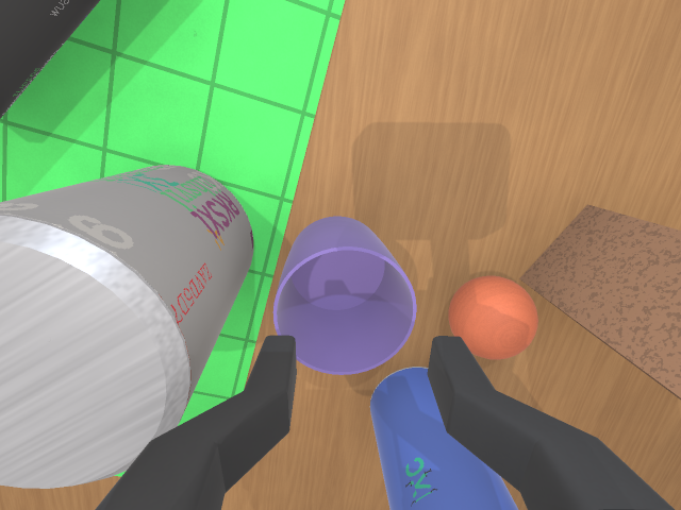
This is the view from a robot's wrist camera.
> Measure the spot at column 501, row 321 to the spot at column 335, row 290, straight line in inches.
3.2in
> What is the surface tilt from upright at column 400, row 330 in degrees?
1 deg
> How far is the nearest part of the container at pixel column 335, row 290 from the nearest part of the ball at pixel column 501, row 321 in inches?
1.4in
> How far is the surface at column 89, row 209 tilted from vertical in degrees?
0 deg
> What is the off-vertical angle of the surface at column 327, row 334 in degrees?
2 deg
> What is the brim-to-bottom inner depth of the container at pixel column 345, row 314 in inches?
2.0in
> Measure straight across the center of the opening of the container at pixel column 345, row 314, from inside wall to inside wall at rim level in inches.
2.1in
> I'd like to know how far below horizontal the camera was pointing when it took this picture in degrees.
70 deg
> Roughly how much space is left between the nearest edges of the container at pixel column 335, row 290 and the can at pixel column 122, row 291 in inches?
0.6in
